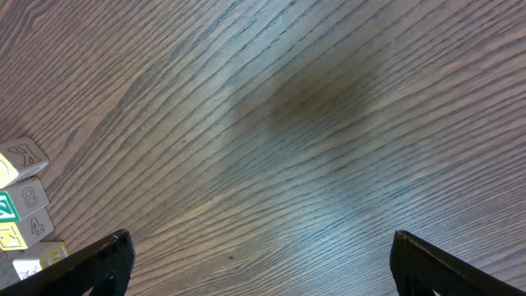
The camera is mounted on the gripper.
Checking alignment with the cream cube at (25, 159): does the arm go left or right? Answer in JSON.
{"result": "left"}

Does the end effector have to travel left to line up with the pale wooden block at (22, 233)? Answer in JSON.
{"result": true}

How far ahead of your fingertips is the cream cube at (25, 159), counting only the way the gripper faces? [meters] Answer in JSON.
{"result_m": 0.133}

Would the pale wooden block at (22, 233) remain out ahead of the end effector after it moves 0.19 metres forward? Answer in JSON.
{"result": false}

